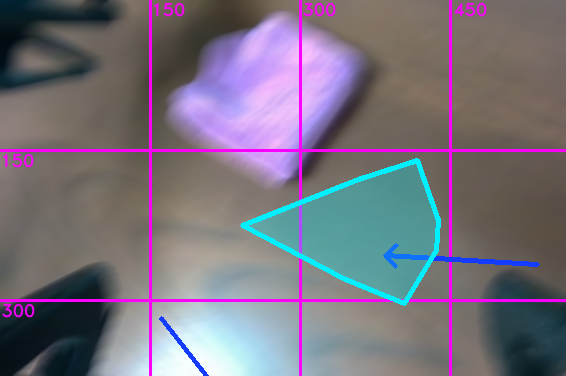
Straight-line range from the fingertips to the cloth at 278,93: 11.1 in.
